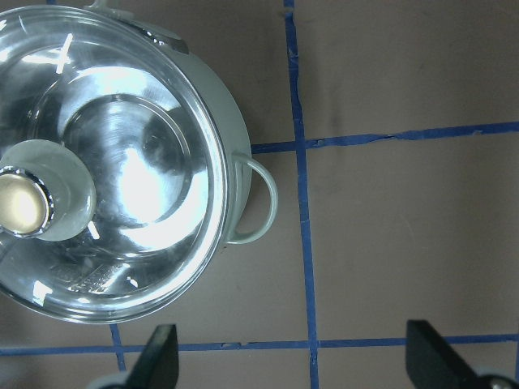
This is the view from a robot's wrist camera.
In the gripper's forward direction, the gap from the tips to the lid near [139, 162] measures 0.20 metres.
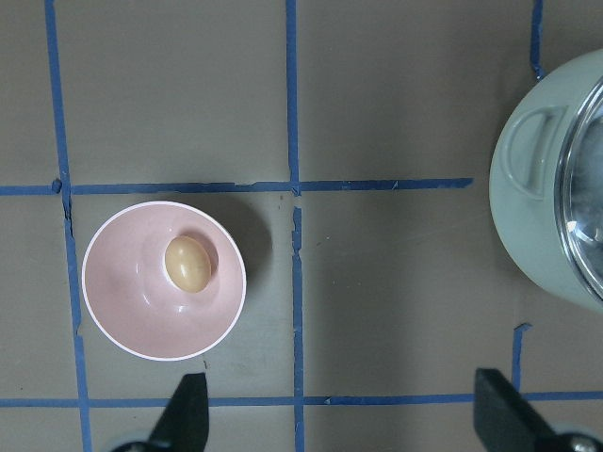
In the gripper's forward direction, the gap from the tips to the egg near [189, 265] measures 0.27 metres.
